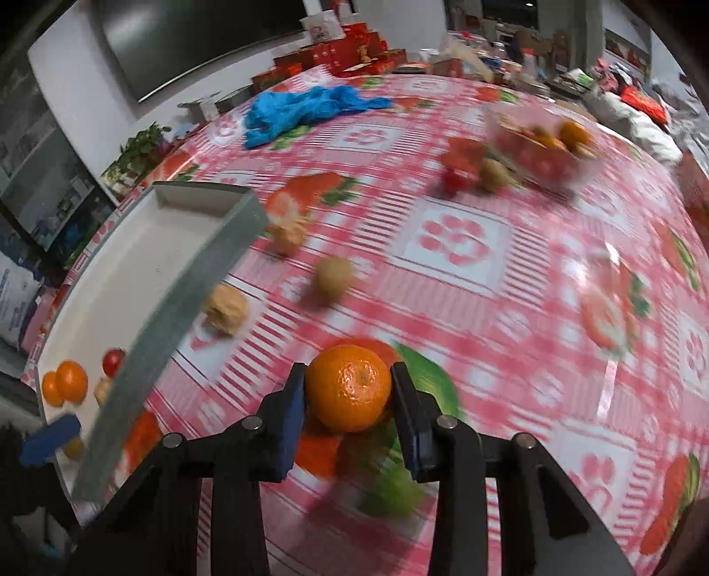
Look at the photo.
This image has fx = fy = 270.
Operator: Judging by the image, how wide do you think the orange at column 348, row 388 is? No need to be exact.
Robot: 3 cm
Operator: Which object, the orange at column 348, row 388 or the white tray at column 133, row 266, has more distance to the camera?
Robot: the white tray
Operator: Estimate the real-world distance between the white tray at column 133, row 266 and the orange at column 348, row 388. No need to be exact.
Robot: 27 cm
